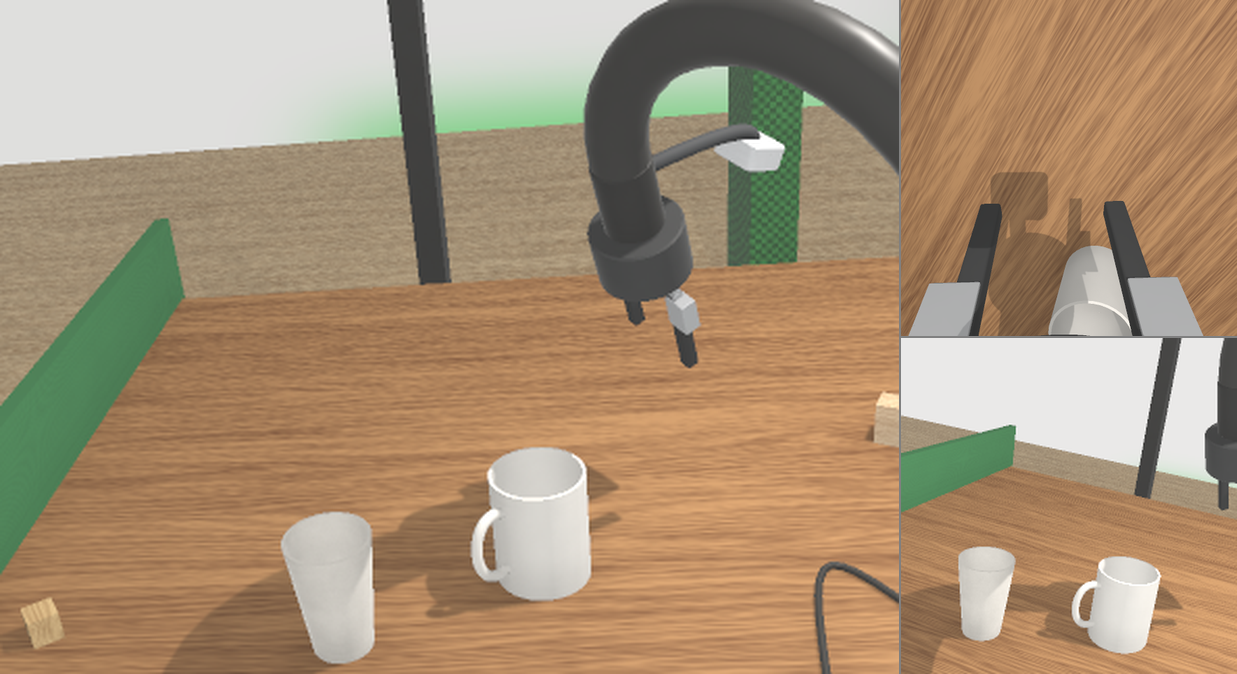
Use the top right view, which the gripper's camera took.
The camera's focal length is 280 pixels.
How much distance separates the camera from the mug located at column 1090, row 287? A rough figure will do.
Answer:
Somewhere near 11in.
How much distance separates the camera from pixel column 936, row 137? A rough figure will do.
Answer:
Somewhere near 15in.
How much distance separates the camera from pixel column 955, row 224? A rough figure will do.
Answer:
Somewhere near 16in.
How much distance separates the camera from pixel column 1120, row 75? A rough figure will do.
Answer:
Somewhere near 13in.
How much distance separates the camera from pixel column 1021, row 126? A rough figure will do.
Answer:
Somewhere near 14in.
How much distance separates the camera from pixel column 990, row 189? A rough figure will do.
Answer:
Somewhere near 15in.
